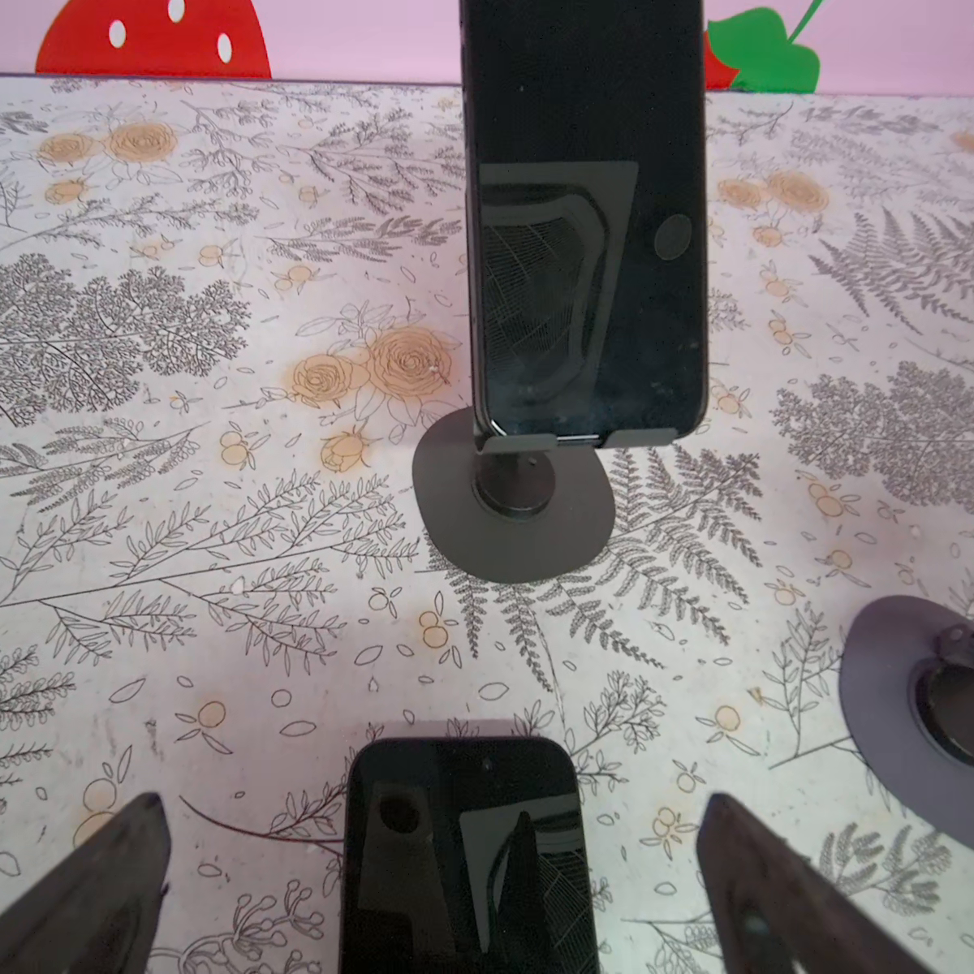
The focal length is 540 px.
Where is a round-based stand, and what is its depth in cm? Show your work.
Pixel: (516, 512)
Edges: (413, 473), (608, 537)
Apparent size = √((608 - 413)² + (537 - 473)²) = 205 px
Actual size ≈ 8.1 cm
Distance from the camera = focal length · actual size / apparent size = 540 · 8.1 / 205 = 21.3 cm
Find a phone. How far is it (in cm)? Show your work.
Pixel: (586, 228)
Edges: (468, 223), (705, 220)
Apparent size = √((705 - 468)² + (223 - 220)²) = 237 px
Actual size ≈ 6.9 cm
Distance from the camera = focal length · actual size / apparent size = 540 · 6.9 / 237 = 15.7 cm
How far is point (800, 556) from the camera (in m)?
0.22
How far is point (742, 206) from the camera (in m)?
0.32
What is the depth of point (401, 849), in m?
0.16
